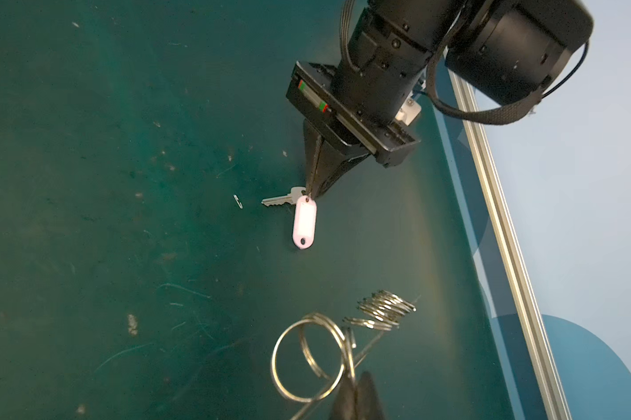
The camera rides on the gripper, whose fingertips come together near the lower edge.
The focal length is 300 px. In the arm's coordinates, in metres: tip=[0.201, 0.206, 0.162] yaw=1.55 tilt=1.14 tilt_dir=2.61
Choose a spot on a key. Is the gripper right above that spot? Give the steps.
Key: pixel (278, 200)
Going straight down, the gripper lands at: (173, 381)
Offset right in the picture ~ 0.059 m
Offset up in the picture ~ 0.143 m
Picture right, in the arm's axes = (cos(yaw), sin(yaw)) = (cos(1.55), sin(1.55)) = (0.021, 1.000)
Picture up, in the arm's axes = (-sin(yaw), cos(yaw)) = (-1.000, 0.021)
Move = offset right * picture right + offset up * picture up = 0.059 * (0.021, 1.000) + 0.143 * (-1.000, 0.021) = (-0.142, 0.062) m
Target = tip + move = (0.201, 0.206) + (-0.142, 0.062) = (0.059, 0.268) m
Length of the move = sqrt((-0.142)**2 + 0.062**2) = 0.155 m
Lined up (within 0.02 m)? 0.155 >= 0.02, so no
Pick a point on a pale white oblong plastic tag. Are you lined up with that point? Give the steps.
Pale white oblong plastic tag: pixel (304, 225)
Going straight down, the gripper lands at: (173, 381)
Offset right in the picture ~ 0.084 m
Offset up in the picture ~ 0.124 m
Picture right, in the arm's axes = (cos(yaw), sin(yaw)) = (cos(1.55), sin(1.55)) = (0.021, 1.000)
Picture up, in the arm's axes = (-sin(yaw), cos(yaw)) = (-1.000, 0.021)
Move = offset right * picture right + offset up * picture up = 0.084 * (0.021, 1.000) + 0.124 * (-1.000, 0.021) = (-0.122, 0.087) m
Target = tip + move = (0.201, 0.206) + (-0.122, 0.087) = (0.079, 0.293) m
Length of the move = sqrt((-0.122)**2 + 0.087**2) = 0.150 m
Lined up (within 0.02 m)? 0.150 >= 0.02, so no
